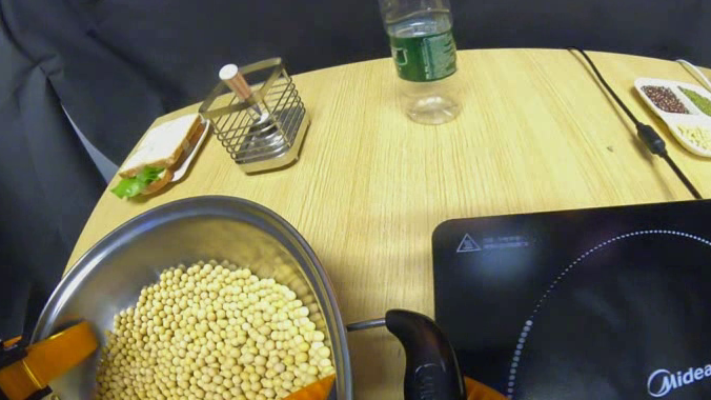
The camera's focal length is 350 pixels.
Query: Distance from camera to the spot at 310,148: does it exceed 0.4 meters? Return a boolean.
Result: False
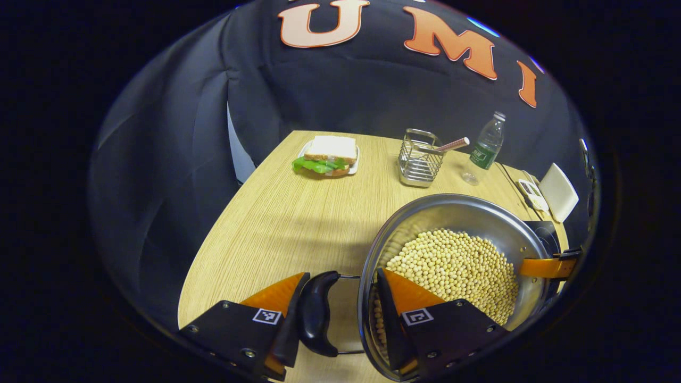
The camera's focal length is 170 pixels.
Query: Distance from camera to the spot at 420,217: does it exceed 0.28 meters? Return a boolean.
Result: False
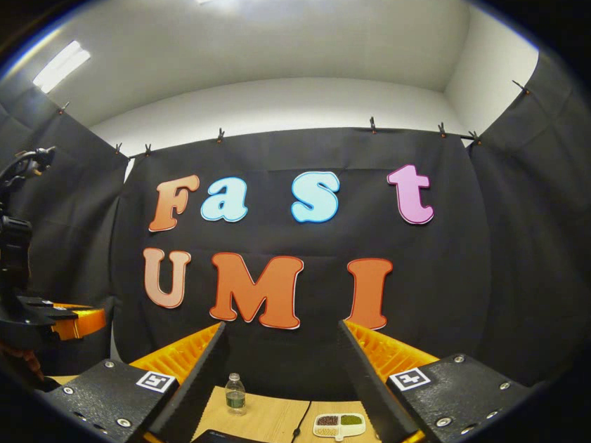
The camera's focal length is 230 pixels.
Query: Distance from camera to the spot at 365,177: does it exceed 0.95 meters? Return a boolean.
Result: False
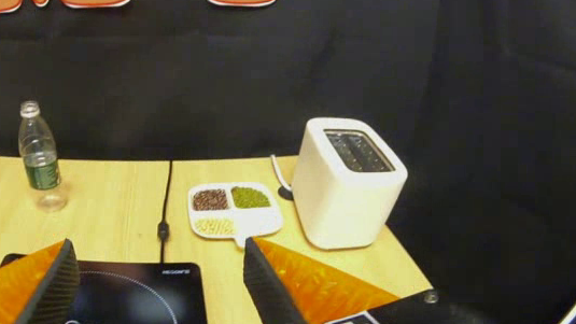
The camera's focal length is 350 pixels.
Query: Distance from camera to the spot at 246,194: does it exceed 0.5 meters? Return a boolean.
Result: True
